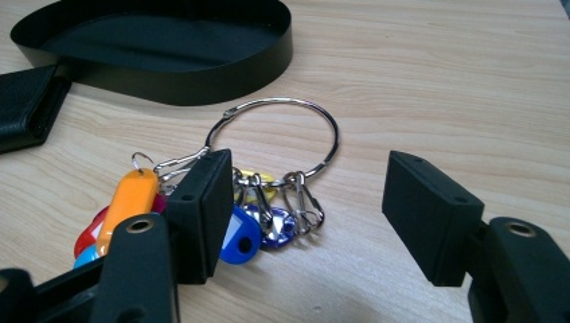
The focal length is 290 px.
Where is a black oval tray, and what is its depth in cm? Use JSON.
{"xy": [202, 84], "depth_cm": 21.2}
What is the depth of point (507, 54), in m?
0.247
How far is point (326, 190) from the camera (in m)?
0.165
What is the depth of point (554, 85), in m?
0.214
